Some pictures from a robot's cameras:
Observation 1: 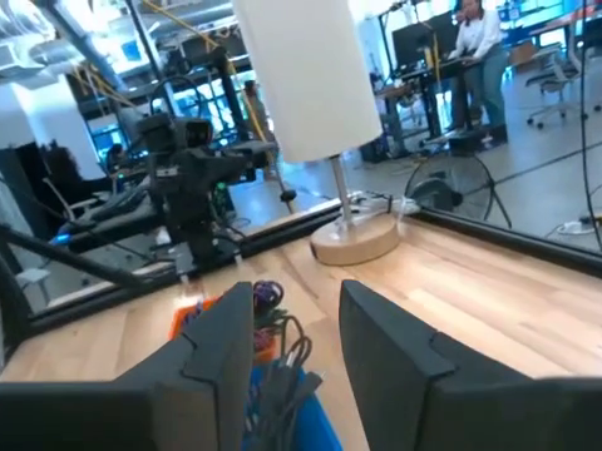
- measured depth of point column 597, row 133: 395.4 cm
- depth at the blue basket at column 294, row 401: 27.5 cm
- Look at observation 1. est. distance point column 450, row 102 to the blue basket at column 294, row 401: 498.1 cm
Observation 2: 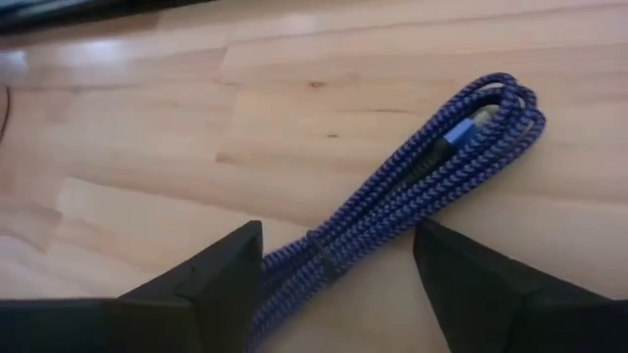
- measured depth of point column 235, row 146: 15.8 cm
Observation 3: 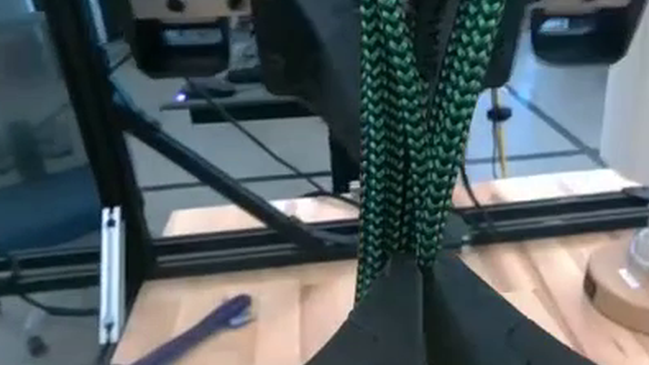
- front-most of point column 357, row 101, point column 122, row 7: point column 357, row 101
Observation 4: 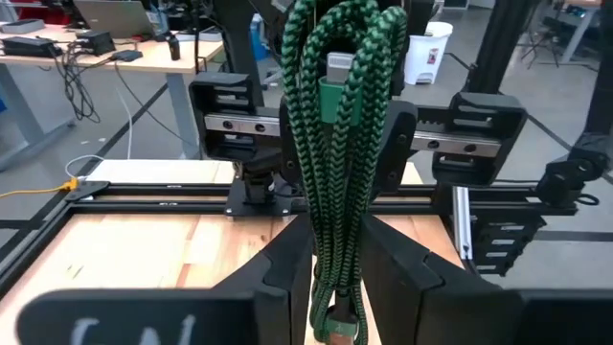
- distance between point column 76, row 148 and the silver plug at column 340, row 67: 294.8 cm
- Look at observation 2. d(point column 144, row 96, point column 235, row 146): 9.2 cm
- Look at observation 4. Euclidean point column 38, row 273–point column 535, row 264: 197.9 cm
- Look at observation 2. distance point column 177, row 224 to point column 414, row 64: 13.3 cm
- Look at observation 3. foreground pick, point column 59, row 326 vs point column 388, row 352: point column 388, row 352
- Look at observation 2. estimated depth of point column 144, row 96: 20.4 cm
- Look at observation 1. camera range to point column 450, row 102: 472.3 cm
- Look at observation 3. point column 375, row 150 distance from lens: 9.7 cm
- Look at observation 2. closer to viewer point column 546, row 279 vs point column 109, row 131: point column 546, row 279
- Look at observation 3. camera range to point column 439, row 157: 9.4 cm
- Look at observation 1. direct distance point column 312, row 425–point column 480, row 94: 489.9 cm
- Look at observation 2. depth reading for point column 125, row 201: 18.0 cm
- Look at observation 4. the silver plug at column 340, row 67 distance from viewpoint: 8.8 cm
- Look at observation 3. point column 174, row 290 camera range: 67.3 cm
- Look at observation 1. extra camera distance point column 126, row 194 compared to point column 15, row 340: 78.5 cm
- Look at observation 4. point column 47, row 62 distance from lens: 156.9 cm
